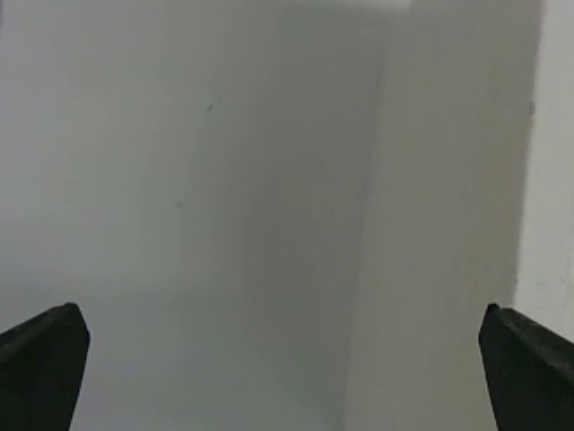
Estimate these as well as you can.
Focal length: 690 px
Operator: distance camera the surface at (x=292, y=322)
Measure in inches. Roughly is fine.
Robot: 17 inches.
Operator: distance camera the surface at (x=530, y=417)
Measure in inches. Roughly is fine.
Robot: 5 inches.
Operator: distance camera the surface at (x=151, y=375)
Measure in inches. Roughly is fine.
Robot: 17 inches.
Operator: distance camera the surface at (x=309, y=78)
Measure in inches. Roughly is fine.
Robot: 18 inches.
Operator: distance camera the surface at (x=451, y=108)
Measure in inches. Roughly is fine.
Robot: 10 inches.
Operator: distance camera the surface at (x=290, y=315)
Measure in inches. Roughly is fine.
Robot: 17 inches.
